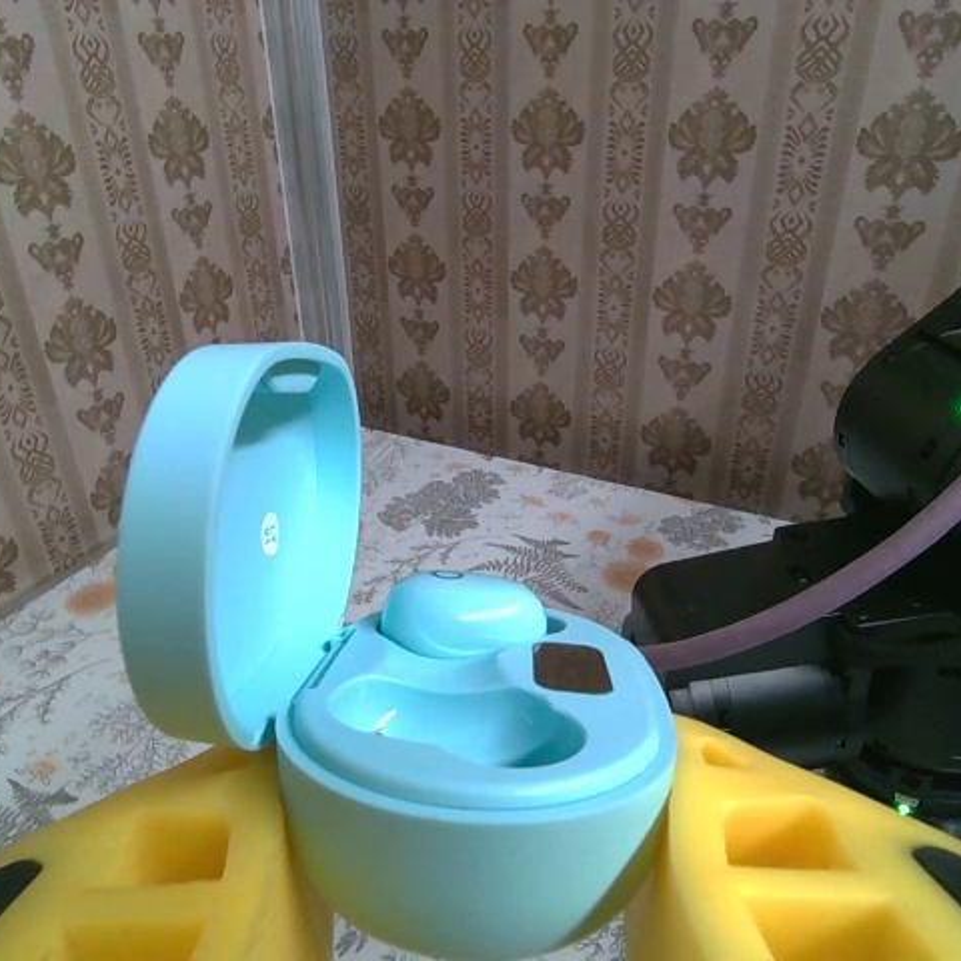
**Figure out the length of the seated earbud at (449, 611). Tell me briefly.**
Probably 2 centimetres.

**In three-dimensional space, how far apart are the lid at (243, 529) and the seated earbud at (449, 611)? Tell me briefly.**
Around 3 centimetres.

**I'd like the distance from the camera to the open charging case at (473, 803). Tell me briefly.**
I'd say 6 centimetres.

